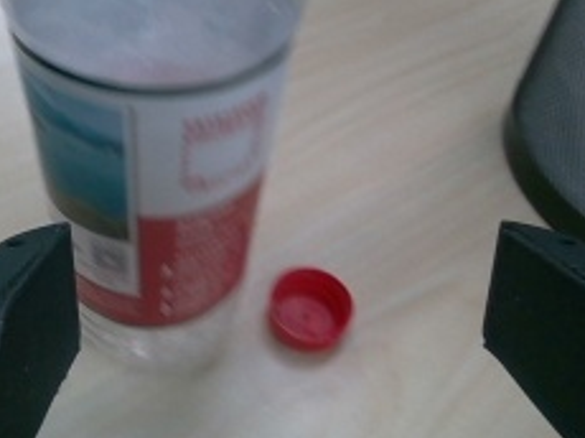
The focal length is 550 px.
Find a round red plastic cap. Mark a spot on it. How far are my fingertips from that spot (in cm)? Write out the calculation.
Where the fingertips would meet: pixel (276, 255), depth ≈ 11.4 cm
Round red plastic cap: pixel (309, 296), depth ≈ 22.3 cm
Ahead = object depth - fingertip depth = 22.3 - 11.4 = 10.9 cm
Right of the fingertips ≈ 2.2 cm
Down from the fingertips ≈ 2.4 cm
Distance = √(ahead² + right² + down²) = √(10.9² + 2.2² + 2.4²) = 11.4 cm
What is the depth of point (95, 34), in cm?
10.3
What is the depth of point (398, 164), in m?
0.280
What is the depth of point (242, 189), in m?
0.140
